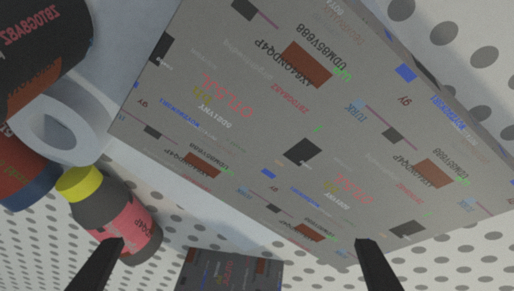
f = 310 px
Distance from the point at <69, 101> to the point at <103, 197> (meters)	0.082 meters
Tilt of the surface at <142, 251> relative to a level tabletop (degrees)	49 degrees
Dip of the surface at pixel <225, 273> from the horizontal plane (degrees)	90 degrees
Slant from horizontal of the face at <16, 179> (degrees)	55 degrees
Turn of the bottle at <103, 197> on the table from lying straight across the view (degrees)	71 degrees
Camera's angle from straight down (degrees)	43 degrees
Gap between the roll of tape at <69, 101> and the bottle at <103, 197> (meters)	0.007 meters
